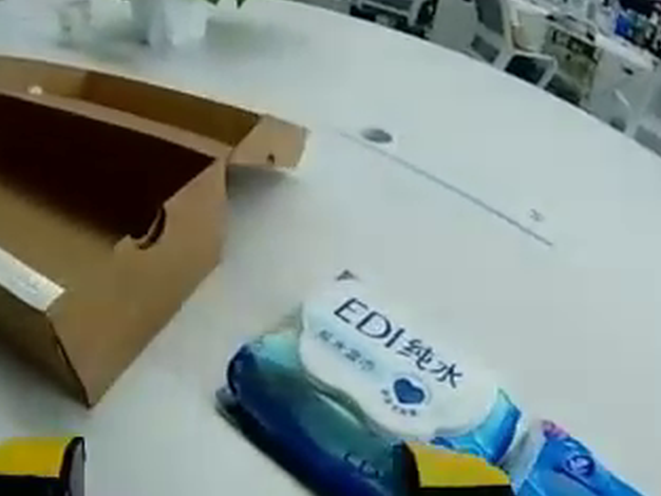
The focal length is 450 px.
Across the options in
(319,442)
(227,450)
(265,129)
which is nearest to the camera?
(319,442)

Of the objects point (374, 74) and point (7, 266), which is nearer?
point (7, 266)

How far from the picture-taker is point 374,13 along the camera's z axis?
3108 mm

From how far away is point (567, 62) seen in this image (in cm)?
251.8

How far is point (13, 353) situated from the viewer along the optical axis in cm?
23.0

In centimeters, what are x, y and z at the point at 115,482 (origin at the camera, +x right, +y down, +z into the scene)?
(-10.7, 12.6, 19.2)

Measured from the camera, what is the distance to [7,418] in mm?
197

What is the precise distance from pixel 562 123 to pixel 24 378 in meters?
0.887

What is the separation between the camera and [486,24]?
230.3 centimetres

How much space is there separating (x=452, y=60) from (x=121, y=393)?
3.087 feet

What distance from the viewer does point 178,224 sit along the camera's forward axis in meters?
0.245

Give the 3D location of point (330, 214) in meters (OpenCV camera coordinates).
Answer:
(0.000, -0.030, 0.401)

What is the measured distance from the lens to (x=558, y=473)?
0.180m

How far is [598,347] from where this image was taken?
0.335 meters

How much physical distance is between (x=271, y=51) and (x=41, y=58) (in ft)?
1.398

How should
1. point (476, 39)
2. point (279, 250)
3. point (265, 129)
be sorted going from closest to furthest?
point (265, 129) → point (279, 250) → point (476, 39)

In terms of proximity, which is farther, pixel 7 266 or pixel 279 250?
pixel 279 250

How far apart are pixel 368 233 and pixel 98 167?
235mm

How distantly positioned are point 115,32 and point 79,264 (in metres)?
0.691

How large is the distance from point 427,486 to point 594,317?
1.169 ft

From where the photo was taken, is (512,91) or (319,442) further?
(512,91)

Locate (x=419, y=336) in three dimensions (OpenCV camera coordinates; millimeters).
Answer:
(47, 45, 225)

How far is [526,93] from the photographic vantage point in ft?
2.774
